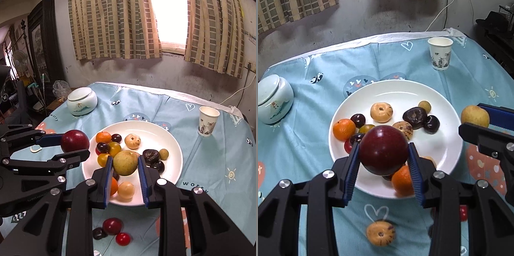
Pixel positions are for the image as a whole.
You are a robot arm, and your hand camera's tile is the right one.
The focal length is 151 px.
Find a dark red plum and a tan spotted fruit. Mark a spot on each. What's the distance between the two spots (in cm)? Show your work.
Dark red plum: at (383, 149), depth ≈ 9.9 cm
Tan spotted fruit: at (381, 233), depth ≈ 16.6 cm
Difference in the image plane ≈ 15.9 cm
Depth difference = 16.6 - 9.9 = 6.7 cm
Total distance = √(difference in the image plane² + depth difference²) = √(15.9² + 6.7²) = 17.3 cm
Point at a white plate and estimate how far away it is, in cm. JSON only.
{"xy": [447, 148], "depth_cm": 25.9}
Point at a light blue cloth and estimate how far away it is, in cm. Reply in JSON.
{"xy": [290, 148], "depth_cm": 28.0}
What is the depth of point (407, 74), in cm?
39.8
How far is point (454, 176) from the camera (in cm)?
23.1
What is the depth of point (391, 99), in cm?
34.0
